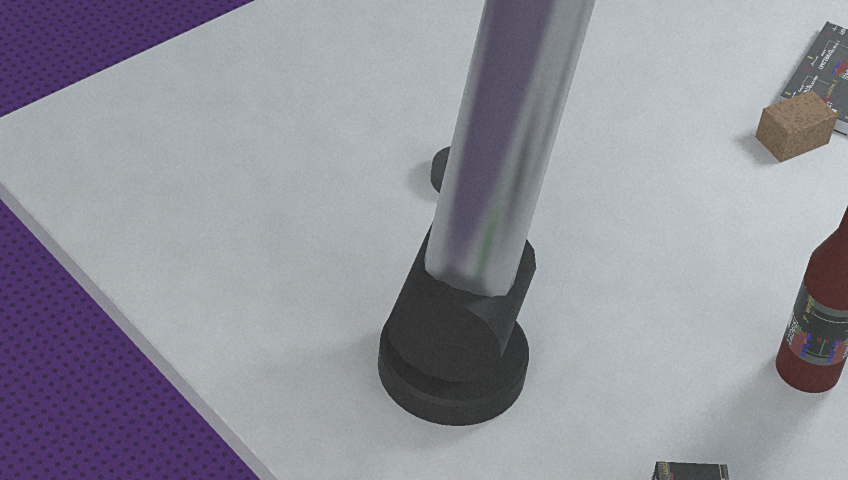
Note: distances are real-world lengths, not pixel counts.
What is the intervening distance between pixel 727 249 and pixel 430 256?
38.8 centimetres

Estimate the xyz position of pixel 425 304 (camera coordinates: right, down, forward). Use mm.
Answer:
(1, 54, 1630)

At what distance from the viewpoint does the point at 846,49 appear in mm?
2089

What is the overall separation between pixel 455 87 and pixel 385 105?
0.079 meters

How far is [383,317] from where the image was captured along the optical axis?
5.909 ft

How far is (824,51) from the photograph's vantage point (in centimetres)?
208.4

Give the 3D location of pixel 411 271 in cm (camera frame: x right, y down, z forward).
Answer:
(-1.1, 2.7, 167.3)

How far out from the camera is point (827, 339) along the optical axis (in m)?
1.728

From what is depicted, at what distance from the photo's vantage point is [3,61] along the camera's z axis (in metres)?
3.040

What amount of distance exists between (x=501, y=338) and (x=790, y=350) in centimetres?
29.3

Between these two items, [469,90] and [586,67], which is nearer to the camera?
[469,90]

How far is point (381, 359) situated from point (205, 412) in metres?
0.162

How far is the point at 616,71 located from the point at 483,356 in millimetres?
515

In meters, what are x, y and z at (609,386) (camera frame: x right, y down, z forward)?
(0.167, 0.132, 1.768)

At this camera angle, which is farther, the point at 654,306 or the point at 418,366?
the point at 654,306

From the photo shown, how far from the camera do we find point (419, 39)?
2.068 m

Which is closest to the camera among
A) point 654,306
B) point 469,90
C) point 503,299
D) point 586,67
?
point 469,90

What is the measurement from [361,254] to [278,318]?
0.370 feet

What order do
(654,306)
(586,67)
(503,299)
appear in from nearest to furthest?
(503,299) → (654,306) → (586,67)

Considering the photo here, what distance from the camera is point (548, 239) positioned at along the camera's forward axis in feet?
6.189

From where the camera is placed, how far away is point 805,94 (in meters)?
1.999

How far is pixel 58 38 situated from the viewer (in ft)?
10.125

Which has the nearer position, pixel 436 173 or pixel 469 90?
pixel 469 90
